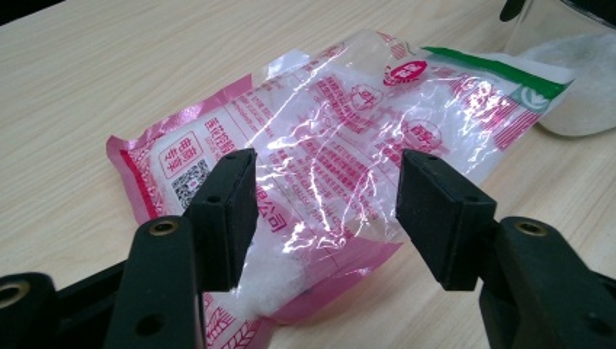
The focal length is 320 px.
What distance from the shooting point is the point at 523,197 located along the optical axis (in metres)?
0.17

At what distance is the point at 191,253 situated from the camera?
0.06 metres

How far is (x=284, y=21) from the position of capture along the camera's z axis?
294 millimetres

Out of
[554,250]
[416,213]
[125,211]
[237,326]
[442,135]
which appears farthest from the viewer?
[125,211]

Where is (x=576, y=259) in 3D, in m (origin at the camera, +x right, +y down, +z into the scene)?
(0.052, 0.016, 0.061)

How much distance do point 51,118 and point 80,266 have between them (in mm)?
144

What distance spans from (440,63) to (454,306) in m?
0.13

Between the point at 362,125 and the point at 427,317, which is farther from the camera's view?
the point at 362,125

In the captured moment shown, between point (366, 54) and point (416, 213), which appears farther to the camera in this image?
point (366, 54)

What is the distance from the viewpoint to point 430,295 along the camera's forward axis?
0.14 metres

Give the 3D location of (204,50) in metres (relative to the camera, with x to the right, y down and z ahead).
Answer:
(-0.092, -0.111, 0.280)

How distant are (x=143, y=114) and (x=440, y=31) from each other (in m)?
0.25

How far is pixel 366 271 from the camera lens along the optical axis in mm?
132

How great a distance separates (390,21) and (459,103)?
15.0 centimetres

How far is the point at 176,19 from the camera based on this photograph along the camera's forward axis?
0.32 m

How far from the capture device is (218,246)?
2.90 inches

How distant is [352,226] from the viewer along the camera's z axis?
14.0cm

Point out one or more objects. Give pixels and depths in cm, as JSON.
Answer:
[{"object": "jar", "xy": [581, 80], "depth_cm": 15.8}]
